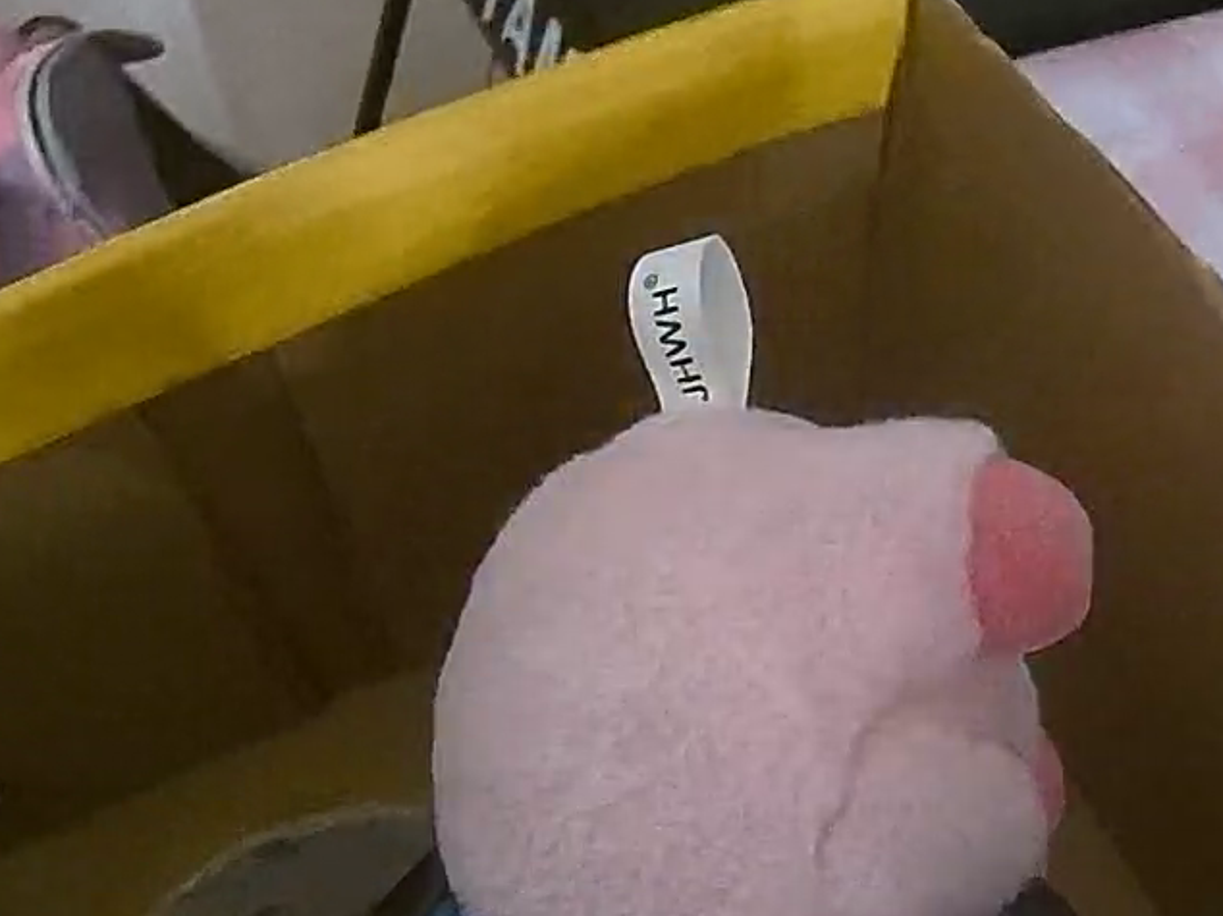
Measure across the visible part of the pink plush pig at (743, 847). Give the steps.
True size: about 5.3 cm
Edge pixels: (434, 832), (1045, 863)
Size in the image = sqrt((1045 - 434)^2 + (863 - 832)^2) = 612 px
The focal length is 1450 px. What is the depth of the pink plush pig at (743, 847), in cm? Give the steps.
Depth = focal length * true size / size in the image = 1450 * 5.3 / 612 = 12.6 cm
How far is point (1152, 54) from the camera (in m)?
0.35
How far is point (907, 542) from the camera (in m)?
0.12
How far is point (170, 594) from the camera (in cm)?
20.8
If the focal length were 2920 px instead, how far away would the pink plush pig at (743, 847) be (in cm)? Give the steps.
Depth = focal length * true size / size in the image = 2920 * 5.3 / 612 = 25.3 cm
